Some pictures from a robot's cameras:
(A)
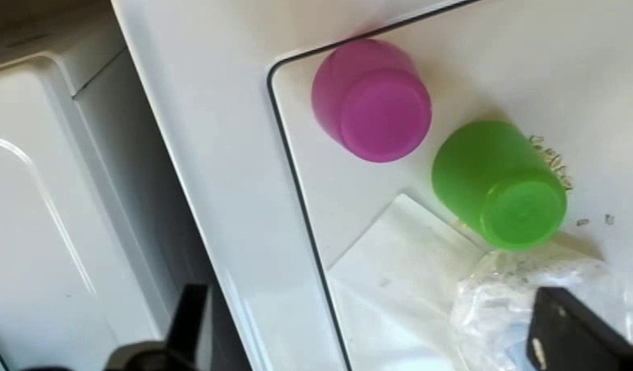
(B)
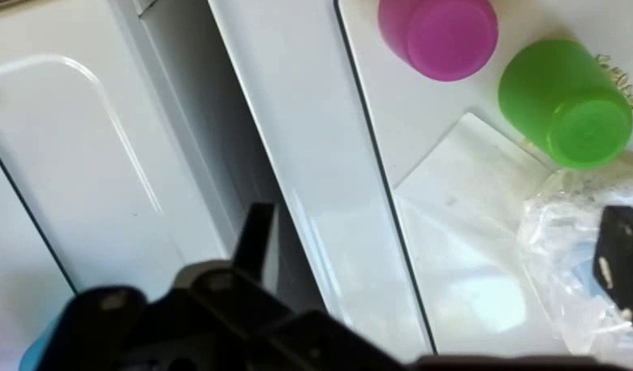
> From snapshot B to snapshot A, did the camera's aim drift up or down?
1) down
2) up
2
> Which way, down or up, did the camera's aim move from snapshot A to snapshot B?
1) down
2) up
1
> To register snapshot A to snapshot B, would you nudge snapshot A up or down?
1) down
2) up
2
